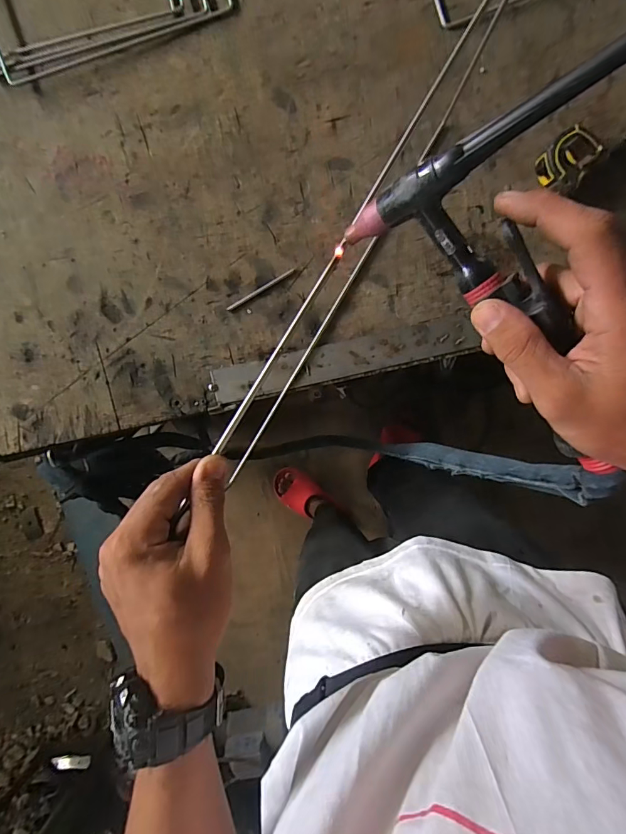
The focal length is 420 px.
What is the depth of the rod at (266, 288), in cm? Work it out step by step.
Edges: (227, 311), (297, 269)
Physical span ~ 10.6 cm
Span in the image = sqrt((297 - 227)**2 + (311 - 269)**2) = 82 px
Depth = focal length * physical span / span in the image = 420 * 10.6 / 82 = 54.3 cm
